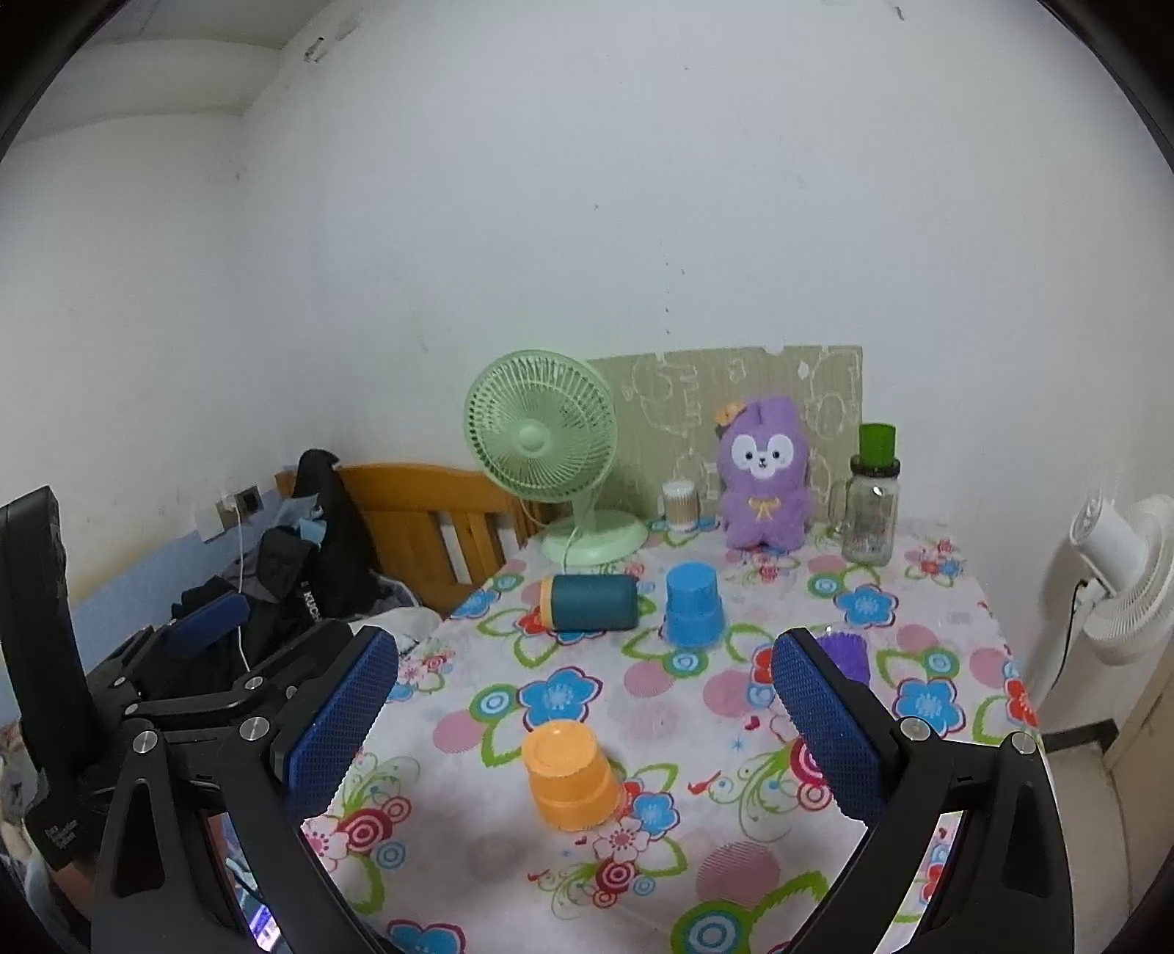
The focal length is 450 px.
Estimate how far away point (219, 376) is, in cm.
120.1
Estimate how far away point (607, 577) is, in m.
0.528
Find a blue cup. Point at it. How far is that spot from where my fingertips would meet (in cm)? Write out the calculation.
Where the fingertips would meet: at (587, 626), depth ≈ 12.9 cm
Blue cup: at (695, 617), depth ≈ 44.8 cm
Forward = object depth - fingertip depth = 44.8 - 12.9 = 31.9 cm
Right of the fingertips ≈ 11.4 cm
Down from the fingertips ≈ 8.3 cm
Straight-line distance = √(forward² + right² + down²) = √(31.9² + 11.4² + 8.3²) = 34.9 cm
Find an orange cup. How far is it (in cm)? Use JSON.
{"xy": [577, 793], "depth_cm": 26.5}
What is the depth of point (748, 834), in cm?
25.1
